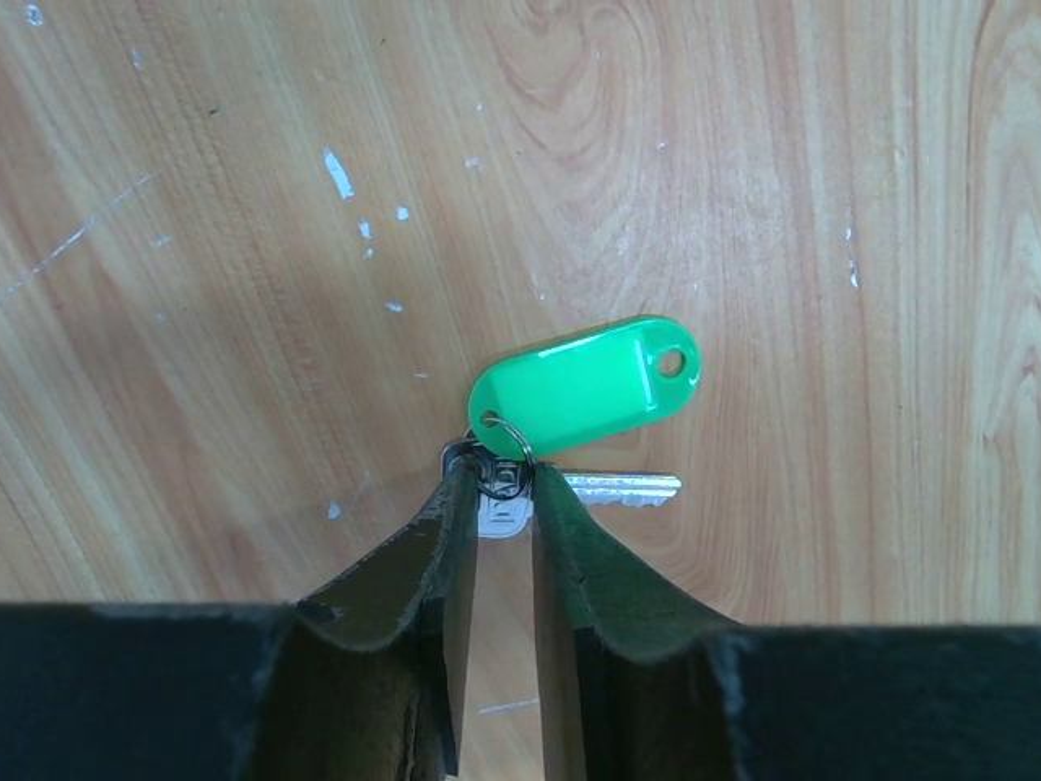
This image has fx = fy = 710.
How much is the width of the green key, in inches?

0.9

Along its longest axis, how long is the green key, in inches?

1.9

Depth of the green key from the viewer, in inches?

5.7

